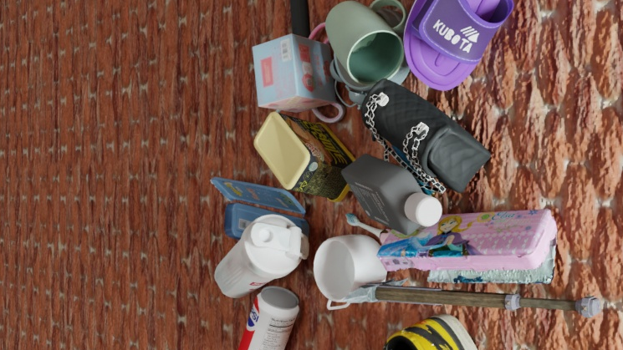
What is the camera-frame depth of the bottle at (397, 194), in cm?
98.1
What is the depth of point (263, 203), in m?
1.240
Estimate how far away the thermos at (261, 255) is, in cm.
119.9
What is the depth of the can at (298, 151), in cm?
112.8
